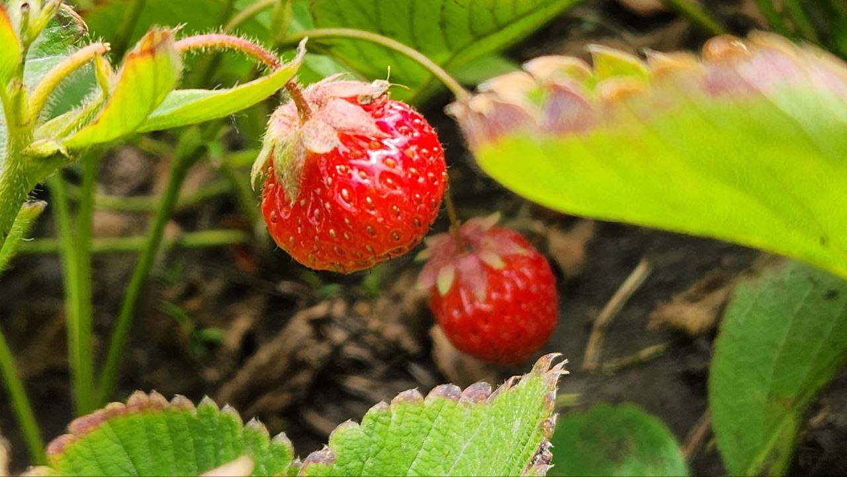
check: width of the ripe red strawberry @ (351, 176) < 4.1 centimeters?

Yes

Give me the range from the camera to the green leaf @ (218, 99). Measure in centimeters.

15.5

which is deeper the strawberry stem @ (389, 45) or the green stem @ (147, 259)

green stem

